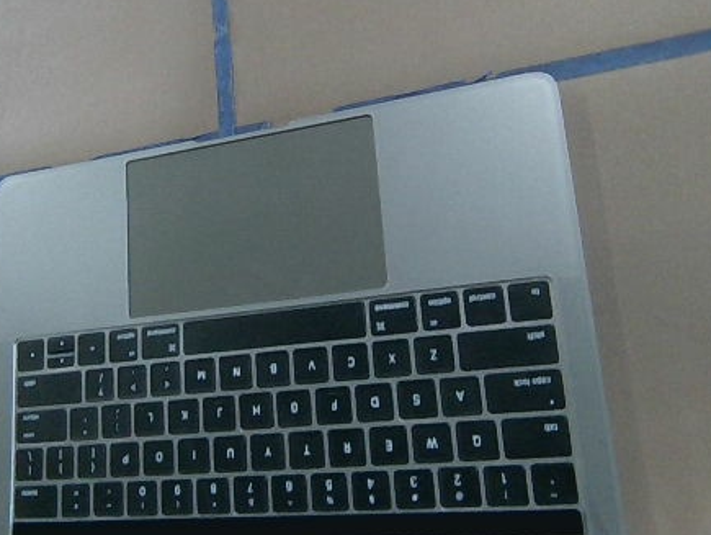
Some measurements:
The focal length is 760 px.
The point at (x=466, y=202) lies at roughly 13.6 inches from the camera.
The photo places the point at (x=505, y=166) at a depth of 13.5 inches.
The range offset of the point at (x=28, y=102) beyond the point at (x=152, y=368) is 2.4 inches.
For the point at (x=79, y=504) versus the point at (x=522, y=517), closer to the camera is the point at (x=522, y=517).
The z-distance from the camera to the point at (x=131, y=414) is 14.6 inches.
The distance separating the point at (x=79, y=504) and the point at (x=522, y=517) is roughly 8.3 inches.
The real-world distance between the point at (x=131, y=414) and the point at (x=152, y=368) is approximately 1.0 inches.
